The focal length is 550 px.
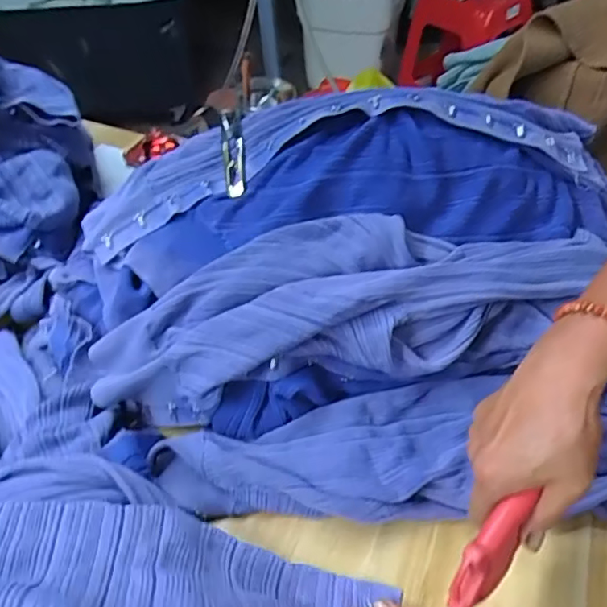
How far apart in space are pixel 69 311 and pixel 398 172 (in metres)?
0.35

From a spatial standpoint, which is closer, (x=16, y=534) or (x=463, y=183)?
(x=16, y=534)

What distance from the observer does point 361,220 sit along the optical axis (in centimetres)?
52.1

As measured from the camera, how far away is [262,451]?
49.6 cm

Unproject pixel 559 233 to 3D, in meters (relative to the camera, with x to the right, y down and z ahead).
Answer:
(0.263, -0.072, 0.568)

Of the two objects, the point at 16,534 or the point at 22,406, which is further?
the point at 22,406

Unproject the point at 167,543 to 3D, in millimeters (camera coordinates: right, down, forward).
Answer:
(-102, 179, 412)

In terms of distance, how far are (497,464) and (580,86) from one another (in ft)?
1.94

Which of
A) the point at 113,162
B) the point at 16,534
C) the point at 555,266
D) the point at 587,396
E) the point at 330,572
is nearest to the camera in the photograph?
the point at 587,396

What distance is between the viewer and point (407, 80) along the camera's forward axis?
2.32 m

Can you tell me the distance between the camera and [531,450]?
1.130 ft

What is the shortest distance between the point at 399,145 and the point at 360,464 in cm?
30.3

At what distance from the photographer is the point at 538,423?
1.133 feet

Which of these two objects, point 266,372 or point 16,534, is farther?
point 266,372

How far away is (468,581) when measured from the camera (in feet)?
1.11

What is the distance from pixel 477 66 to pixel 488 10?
119.7cm

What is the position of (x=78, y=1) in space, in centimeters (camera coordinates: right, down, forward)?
(-74.0, -99.4, 182.0)

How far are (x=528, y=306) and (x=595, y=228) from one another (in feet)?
0.56

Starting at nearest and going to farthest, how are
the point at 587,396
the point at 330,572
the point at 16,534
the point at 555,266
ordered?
the point at 587,396 → the point at 16,534 → the point at 330,572 → the point at 555,266

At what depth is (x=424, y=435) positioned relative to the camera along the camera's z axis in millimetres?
504

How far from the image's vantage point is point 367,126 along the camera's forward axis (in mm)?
537

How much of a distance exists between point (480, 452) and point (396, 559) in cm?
15.6

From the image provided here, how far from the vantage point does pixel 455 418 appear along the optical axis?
1.655 ft
